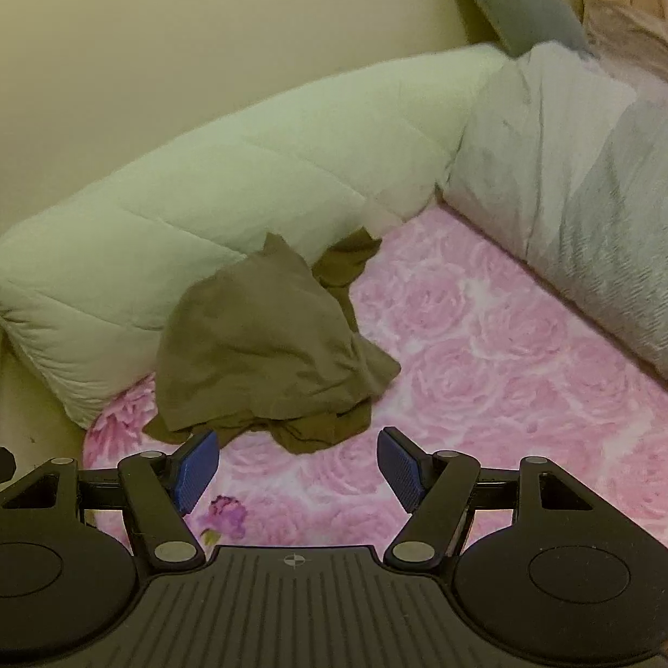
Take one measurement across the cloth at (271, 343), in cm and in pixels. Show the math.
Physical span ≈ 31.2 cm
Edge pixels: (159, 348), (366, 340)
Apparent span = √((366 − 159)² + (348 − 340)²) = 207 px
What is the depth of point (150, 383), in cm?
69.1
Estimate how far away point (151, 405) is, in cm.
65.4
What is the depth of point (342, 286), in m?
0.697
